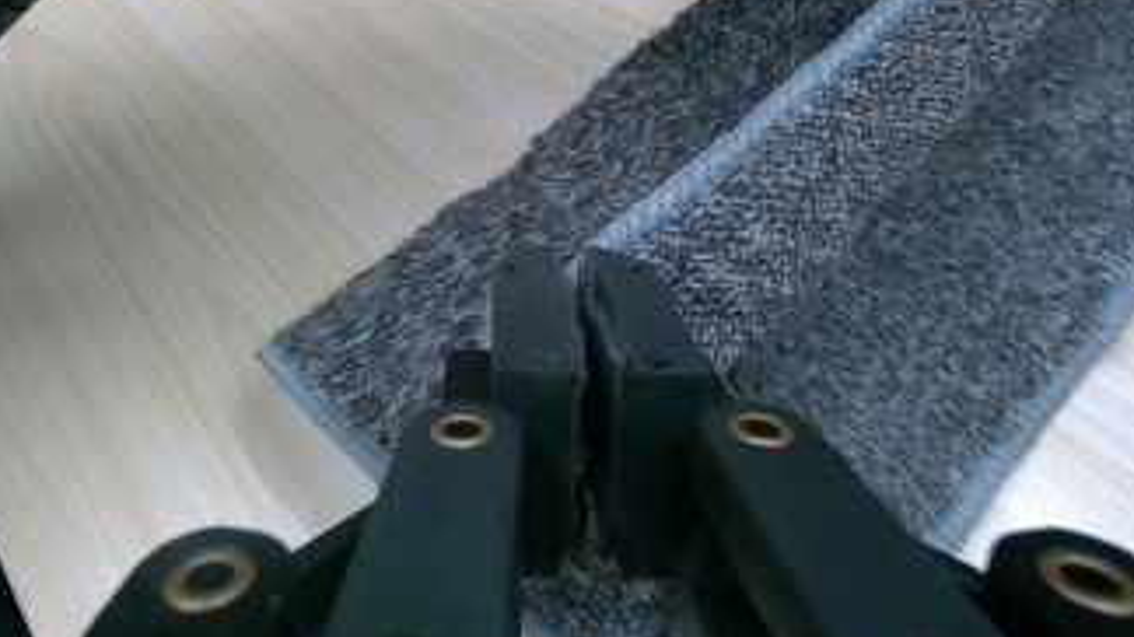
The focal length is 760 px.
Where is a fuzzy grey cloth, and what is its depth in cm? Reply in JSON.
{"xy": [883, 152], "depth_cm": 17.0}
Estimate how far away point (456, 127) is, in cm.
22.8
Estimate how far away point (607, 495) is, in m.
0.081
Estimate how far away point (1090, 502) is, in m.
0.153
